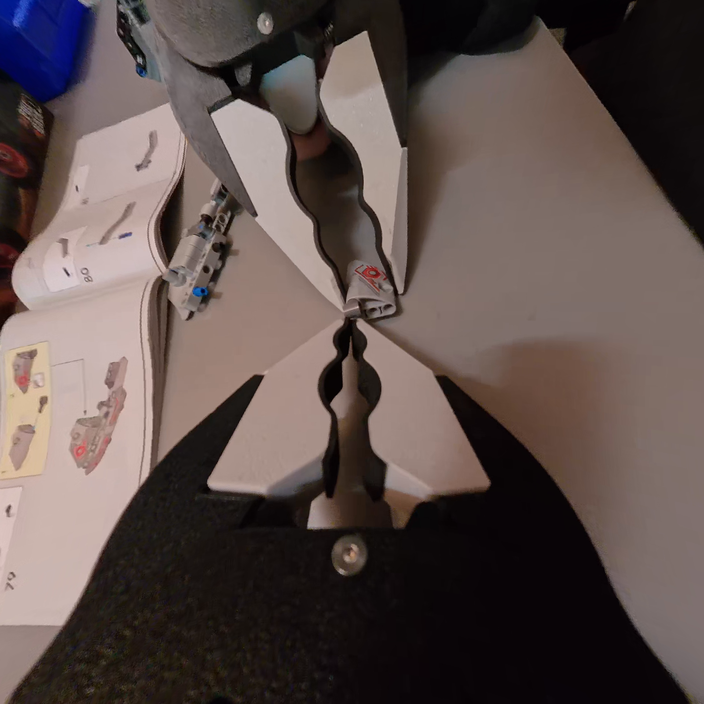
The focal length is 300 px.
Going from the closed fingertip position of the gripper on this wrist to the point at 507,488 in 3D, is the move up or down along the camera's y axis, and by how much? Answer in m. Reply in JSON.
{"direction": "down", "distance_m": 0.044}

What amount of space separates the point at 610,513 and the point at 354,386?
11.5 centimetres

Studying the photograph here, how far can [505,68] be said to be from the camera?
0.189m

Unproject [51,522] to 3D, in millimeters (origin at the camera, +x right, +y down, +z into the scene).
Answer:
(-173, 99, 171)

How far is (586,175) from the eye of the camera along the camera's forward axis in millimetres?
156

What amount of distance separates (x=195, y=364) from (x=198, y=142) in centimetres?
11.6

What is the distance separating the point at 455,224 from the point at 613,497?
0.145m

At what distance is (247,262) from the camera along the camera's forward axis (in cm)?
19.5

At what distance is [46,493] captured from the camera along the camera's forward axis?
0.177m

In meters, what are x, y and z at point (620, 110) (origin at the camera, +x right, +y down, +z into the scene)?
(0.147, -0.133, 0.162)

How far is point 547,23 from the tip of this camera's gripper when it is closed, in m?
0.251

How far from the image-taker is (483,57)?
0.197m

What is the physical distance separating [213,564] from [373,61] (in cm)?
16.4

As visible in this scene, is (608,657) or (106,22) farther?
(106,22)

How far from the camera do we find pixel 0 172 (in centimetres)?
25.4

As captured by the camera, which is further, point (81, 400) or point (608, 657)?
point (81, 400)

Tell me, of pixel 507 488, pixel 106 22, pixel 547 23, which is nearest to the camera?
pixel 507 488

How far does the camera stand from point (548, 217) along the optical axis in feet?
0.506

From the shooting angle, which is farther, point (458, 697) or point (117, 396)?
point (117, 396)

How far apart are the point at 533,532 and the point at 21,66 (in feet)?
1.790

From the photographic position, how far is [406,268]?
16.6cm

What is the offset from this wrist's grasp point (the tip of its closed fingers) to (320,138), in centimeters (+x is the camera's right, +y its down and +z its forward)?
(-1.8, -10.7, 1.6)

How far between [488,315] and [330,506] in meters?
0.120

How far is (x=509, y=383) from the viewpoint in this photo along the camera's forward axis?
0.446ft

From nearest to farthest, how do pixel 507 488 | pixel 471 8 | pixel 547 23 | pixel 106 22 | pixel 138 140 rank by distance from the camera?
1. pixel 507 488
2. pixel 471 8
3. pixel 547 23
4. pixel 138 140
5. pixel 106 22

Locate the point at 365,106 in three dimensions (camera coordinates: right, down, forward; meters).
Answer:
(0.006, -0.099, 0.119)

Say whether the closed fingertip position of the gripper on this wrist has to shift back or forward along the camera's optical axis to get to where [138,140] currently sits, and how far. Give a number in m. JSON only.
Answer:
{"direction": "forward", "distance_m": 0.113}
